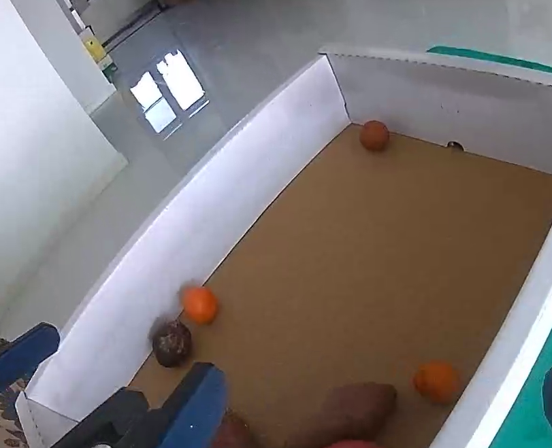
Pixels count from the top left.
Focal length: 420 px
1. Out of the spot at pixel (499, 69) and the spot at pixel (347, 226), which is closer in? Reply in plain English.
Weighing the spot at pixel (499, 69) against the spot at pixel (347, 226) for camera distance, the nearer is the spot at pixel (499, 69).
2. Out of the spot at pixel (77, 170) and the spot at pixel (110, 130), which is closer in? Reply in plain English.
Weighing the spot at pixel (77, 170) against the spot at pixel (110, 130) for camera distance, the nearer is the spot at pixel (77, 170).
3. Out of the spot at pixel (152, 290) and the spot at pixel (173, 161), which is closer in? Reply in plain English.
Weighing the spot at pixel (152, 290) against the spot at pixel (173, 161) for camera distance, the nearer is the spot at pixel (152, 290).
4. depth of the spot at pixel (349, 133)
Reply in plain English.
The spot at pixel (349, 133) is at a depth of 18.6 inches.
